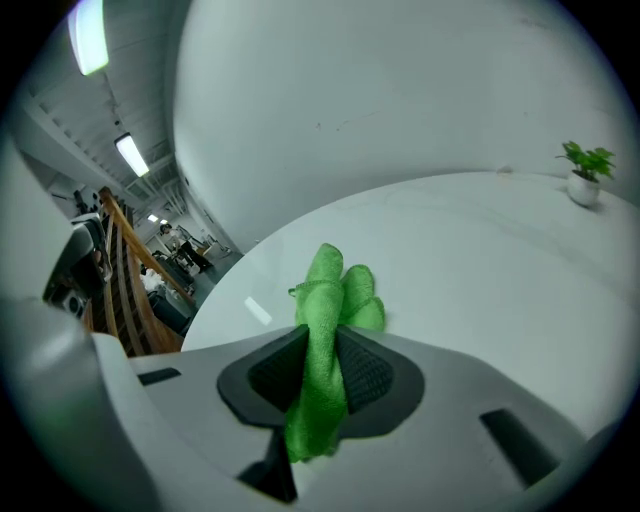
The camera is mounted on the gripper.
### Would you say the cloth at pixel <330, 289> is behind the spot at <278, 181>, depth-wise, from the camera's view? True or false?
false

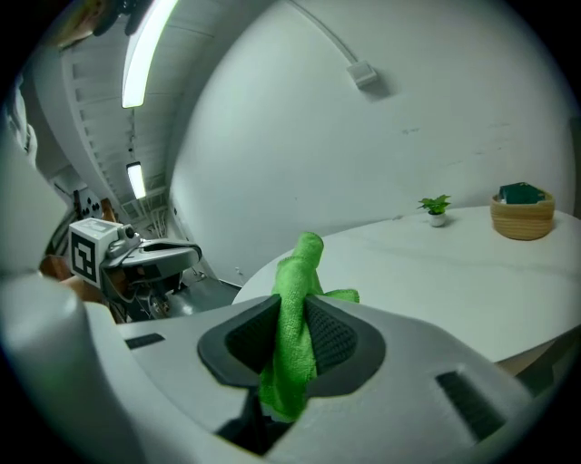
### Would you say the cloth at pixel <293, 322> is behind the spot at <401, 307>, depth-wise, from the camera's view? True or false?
false

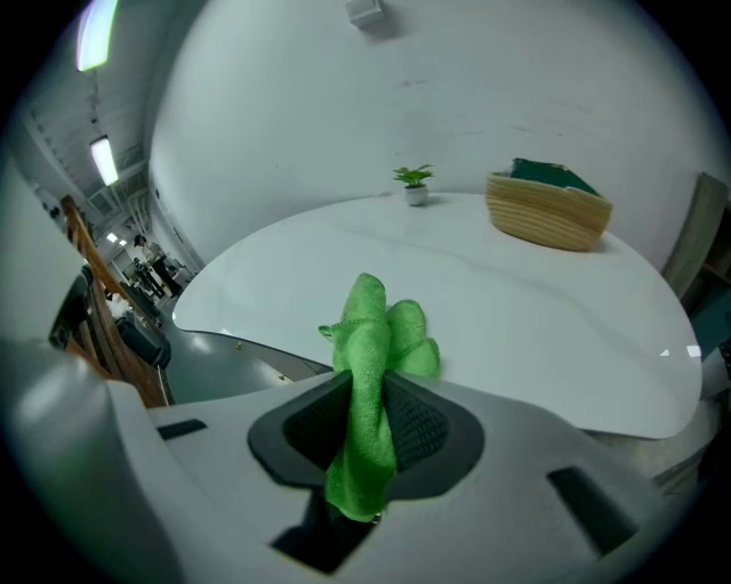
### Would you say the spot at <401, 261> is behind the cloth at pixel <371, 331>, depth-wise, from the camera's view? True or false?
true

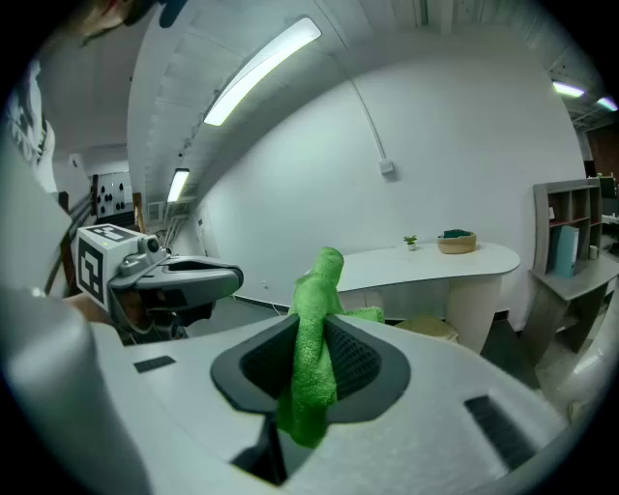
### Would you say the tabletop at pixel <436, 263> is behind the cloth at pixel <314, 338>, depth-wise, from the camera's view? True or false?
true

